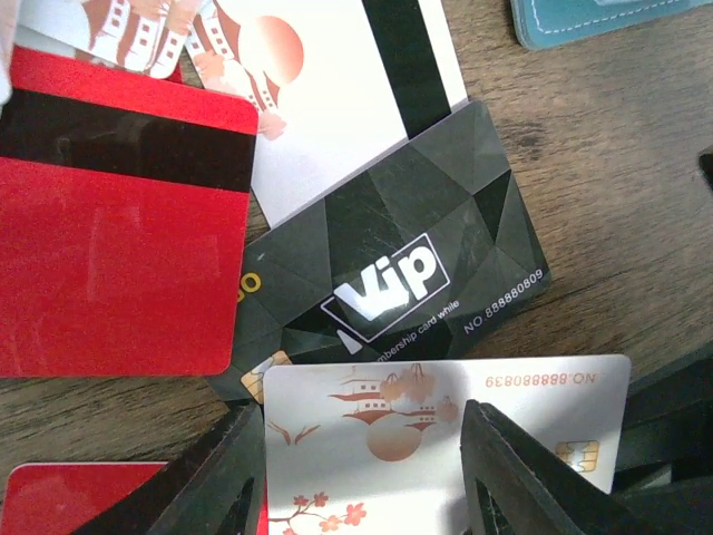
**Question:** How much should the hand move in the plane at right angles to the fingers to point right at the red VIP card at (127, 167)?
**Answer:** The alignment correction needed for the red VIP card at (127, 167) in the gripper's own frame is 4.1 centimetres left and 5.6 centimetres up.

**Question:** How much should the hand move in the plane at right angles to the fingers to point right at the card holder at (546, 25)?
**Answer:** The alignment correction needed for the card holder in the gripper's own frame is 4.2 centimetres right and 8.1 centimetres up.

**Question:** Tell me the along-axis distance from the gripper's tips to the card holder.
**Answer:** Moving straight along its axis, the tool tip reaches the level of the card holder after 4.2 centimetres.

